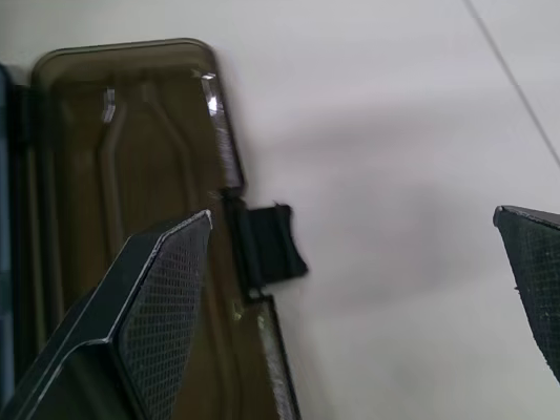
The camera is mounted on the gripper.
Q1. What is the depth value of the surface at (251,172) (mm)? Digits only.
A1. 183

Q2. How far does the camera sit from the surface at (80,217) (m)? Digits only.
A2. 0.168

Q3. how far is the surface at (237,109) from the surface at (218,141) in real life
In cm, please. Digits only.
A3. 2.0

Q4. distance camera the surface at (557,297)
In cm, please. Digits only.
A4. 7.6

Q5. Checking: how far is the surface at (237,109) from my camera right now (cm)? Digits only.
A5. 19.5

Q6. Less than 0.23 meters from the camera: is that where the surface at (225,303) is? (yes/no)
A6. Yes

